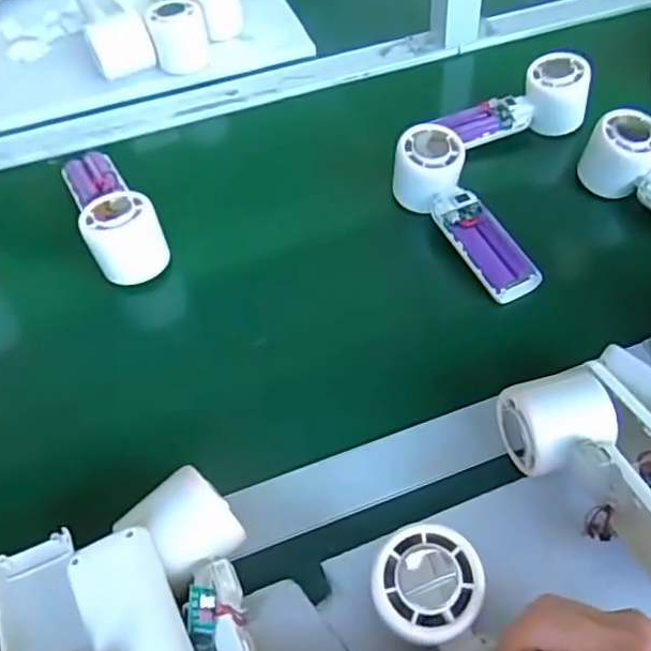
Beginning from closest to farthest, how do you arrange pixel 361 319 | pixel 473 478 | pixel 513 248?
pixel 473 478
pixel 513 248
pixel 361 319

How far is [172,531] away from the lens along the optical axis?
0.358m

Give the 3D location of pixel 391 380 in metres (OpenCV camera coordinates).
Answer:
(0.057, 0.047, 0.552)

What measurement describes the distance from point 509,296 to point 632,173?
0.161 m

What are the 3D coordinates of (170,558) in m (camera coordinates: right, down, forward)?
(-0.083, 0.125, 0.353)

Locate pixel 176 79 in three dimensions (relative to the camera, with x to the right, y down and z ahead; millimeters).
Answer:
(-154, -256, 681)

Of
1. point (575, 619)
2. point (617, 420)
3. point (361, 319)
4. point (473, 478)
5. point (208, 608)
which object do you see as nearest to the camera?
point (575, 619)

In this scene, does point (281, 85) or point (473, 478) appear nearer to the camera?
point (473, 478)

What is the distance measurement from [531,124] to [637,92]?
20.8 centimetres

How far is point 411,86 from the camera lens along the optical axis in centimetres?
71.1

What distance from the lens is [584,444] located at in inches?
14.35

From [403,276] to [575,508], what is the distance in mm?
248

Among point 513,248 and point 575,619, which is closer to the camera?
point 575,619

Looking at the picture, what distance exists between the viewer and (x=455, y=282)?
532 mm

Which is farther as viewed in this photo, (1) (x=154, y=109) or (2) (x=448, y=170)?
(1) (x=154, y=109)

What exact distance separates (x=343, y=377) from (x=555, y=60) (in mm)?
355

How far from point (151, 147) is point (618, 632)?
25.98 inches

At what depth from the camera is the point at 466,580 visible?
0.318 meters

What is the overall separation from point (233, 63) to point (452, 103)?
253 mm

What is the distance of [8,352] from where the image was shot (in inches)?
22.60

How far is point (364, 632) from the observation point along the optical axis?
35.4 cm

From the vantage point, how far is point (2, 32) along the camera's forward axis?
2.507 ft

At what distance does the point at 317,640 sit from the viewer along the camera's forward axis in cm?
35.6
